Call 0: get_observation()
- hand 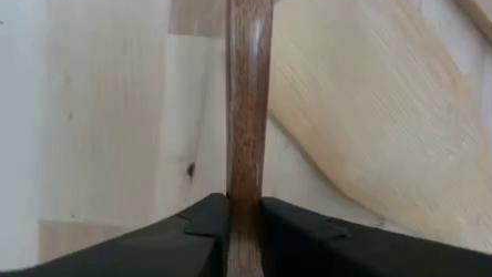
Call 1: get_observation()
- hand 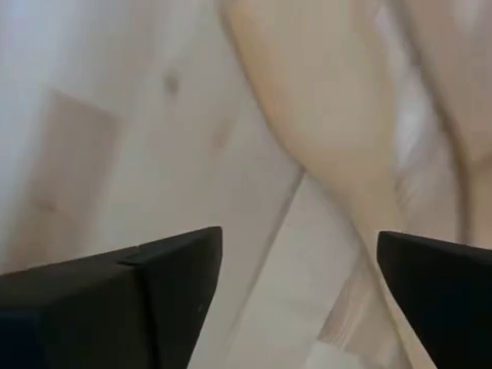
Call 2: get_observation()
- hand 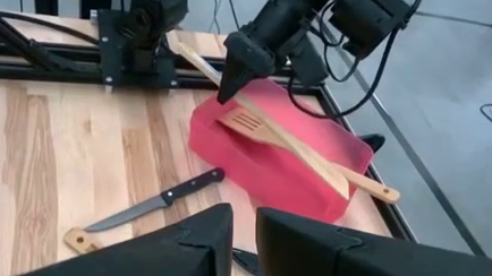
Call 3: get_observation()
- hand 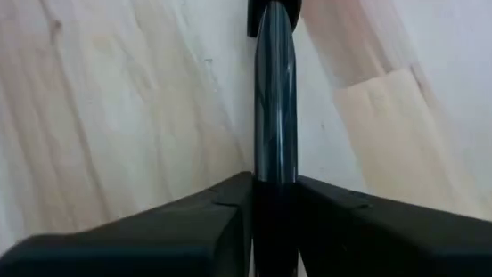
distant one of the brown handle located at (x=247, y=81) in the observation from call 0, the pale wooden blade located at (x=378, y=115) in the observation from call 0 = pale wooden blade
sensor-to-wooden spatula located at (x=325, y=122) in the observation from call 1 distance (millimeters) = 161
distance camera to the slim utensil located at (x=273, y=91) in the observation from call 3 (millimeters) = 93
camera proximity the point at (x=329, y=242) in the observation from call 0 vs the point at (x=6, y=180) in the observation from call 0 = point at (x=329, y=242) in the observation from call 0
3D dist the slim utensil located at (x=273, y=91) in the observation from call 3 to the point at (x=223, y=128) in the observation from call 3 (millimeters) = 30
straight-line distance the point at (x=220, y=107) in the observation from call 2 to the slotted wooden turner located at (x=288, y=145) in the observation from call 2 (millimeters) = 126
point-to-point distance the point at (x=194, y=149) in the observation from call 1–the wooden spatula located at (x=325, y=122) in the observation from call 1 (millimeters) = 66
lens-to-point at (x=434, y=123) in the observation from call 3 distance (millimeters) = 121
